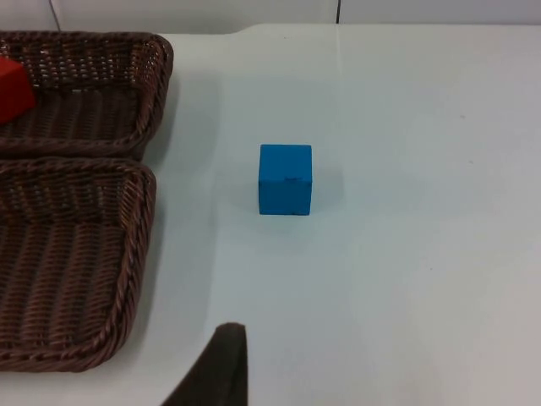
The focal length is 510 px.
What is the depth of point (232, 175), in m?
0.54
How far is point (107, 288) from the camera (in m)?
0.43
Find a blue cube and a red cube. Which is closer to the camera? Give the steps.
Blue cube: pixel (284, 164), depth ≈ 47.5 cm
Red cube: pixel (18, 99), depth ≈ 55.7 cm
Comparison: 47.5 < 55.7
Answer: blue cube
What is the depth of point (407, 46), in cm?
68.5
